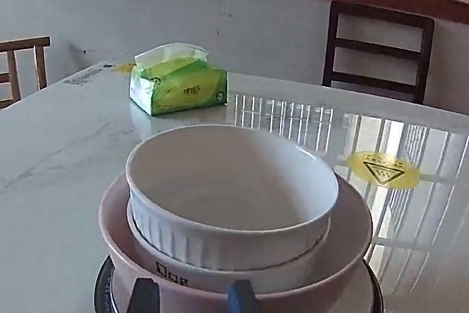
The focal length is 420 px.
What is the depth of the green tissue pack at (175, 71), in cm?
64.9
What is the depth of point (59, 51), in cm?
152.8
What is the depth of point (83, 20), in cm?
144.0
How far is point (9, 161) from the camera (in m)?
0.487
